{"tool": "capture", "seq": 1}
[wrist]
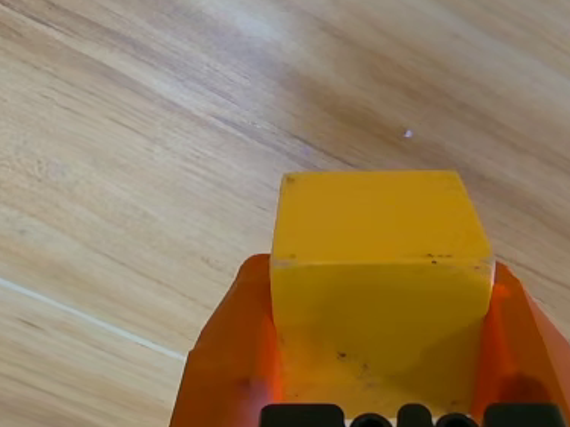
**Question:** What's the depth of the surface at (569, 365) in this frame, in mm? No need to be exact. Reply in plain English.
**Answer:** The camera is 97mm from the surface at (569, 365).

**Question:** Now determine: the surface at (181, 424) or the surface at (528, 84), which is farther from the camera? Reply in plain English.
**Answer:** I'd go with the surface at (528, 84).

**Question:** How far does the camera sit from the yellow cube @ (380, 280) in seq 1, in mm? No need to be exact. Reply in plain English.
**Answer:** Somewhere near 109mm.

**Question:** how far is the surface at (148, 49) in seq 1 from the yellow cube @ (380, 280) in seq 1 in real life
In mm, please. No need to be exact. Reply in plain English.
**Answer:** Close to 121mm.

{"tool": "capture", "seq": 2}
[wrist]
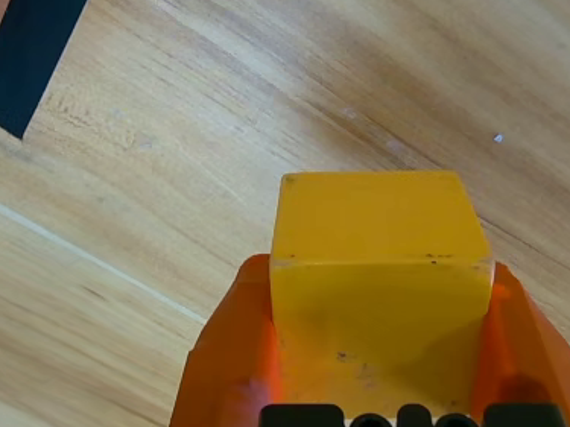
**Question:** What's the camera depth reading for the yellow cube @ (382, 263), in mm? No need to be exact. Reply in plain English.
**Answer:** About 108mm.

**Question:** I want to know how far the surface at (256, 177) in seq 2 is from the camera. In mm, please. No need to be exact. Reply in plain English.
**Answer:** Around 210mm.

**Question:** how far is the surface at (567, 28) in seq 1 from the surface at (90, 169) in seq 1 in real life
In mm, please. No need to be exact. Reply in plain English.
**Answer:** Estimated: 163mm.

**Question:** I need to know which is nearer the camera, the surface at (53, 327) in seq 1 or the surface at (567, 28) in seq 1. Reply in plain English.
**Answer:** That would be the surface at (567, 28) in seq 1.

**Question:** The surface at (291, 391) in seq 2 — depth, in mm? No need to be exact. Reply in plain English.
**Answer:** 123mm or so.

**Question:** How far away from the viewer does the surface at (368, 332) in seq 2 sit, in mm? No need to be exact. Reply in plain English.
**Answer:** I'd estimate 115mm.

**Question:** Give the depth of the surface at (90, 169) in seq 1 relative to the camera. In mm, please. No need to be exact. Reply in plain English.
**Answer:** Estimated at 211mm.

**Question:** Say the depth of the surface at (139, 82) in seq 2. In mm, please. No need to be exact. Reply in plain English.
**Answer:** Looks like 202mm.

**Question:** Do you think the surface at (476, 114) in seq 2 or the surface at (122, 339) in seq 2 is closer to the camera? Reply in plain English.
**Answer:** The surface at (476, 114) in seq 2 is closest.

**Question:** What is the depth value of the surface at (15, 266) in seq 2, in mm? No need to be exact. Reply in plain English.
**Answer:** Roughly 238mm from the viewpoint.

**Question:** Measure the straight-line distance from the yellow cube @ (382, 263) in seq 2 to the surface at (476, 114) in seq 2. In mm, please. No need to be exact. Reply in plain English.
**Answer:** I get 104mm.

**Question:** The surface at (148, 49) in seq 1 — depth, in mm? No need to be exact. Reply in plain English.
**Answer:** About 193mm from the camera.

